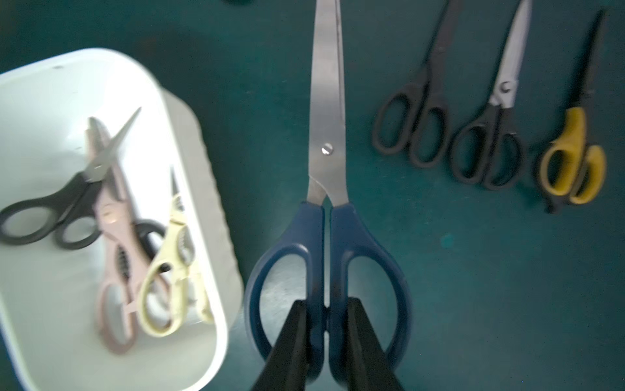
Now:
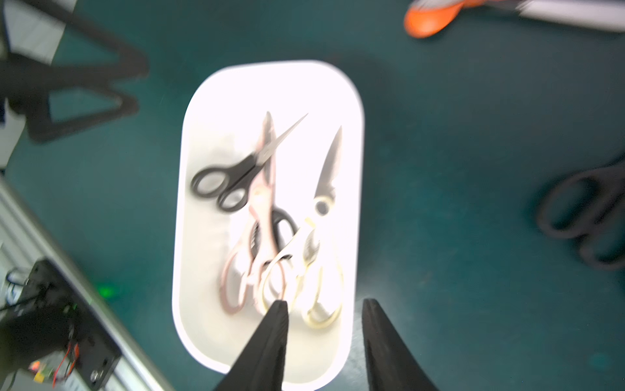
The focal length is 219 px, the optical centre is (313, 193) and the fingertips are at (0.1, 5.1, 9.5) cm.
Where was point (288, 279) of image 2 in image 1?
[174, 288]
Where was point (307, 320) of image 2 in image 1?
[204, 319]
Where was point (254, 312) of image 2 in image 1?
[147, 338]
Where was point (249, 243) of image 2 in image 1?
[117, 270]
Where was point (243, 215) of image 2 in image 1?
[101, 243]
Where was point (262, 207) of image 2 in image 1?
[118, 226]
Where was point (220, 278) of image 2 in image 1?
[97, 321]
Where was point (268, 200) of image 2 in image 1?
[123, 216]
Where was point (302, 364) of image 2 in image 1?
[197, 367]
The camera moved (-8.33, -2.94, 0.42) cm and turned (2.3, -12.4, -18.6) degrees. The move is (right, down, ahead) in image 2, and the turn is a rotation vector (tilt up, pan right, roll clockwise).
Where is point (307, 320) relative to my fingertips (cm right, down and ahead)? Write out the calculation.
Same point in image 1: (204, 319)
Lens distortion: small
Without the rotation = (204, 319) rotated by (-2.3, 12.4, 18.6) degrees = (224, 287)
Shift in x = 224 - 307 = -83 px
Pixels from centre = 224 - 313 = -89 px
Depth = (focal length × move right - pixels from centre × move ahead) / shift = (219 × (-8.33) - (-89) × 0.42) / (-83) = (-1824.27 - (-37.38)) / (-83) = -1786.89 / (-83) = 21.5 cm
Right of the camera ≈ -0.6 cm
Down from the camera ≈ 11.6 cm
From the fingertips = (right, down, depth) - fingertips = (-0.6, 11.6, 21.5) - (0.1, 5.1, 9.5) = (-0.7, 6.5, 12.0) cm
Between the fingers? no
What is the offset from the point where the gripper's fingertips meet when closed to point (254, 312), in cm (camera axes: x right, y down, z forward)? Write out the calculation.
Same point in image 1: (147, 338)
Lens distortion: small
Without the rotation = (147, 338) rotated by (-2.3, 12.4, 18.6) degrees = (177, 282)
Shift in x = 177 - 254 = -77 px
Pixels from centre = 177 - 313 = -136 px
Depth = (focal length × move right - pixels from centre × move ahead) / shift = (219 × (-8.33) - (-136) × 0.42) / (-77) = (-1824.27 - (-57.12)) / (-77) = -1767.15 / (-77) = 23.0 cm
Right of the camera ≈ -6.2 cm
Down from the camera ≈ 11.7 cm
From the fingertips = (right, down, depth) - fingertips = (-6.2, 11.7, 23.0) - (0.1, 5.1, 9.5) = (-6.3, 6.6, 13.5) cm
Between the fingers? no
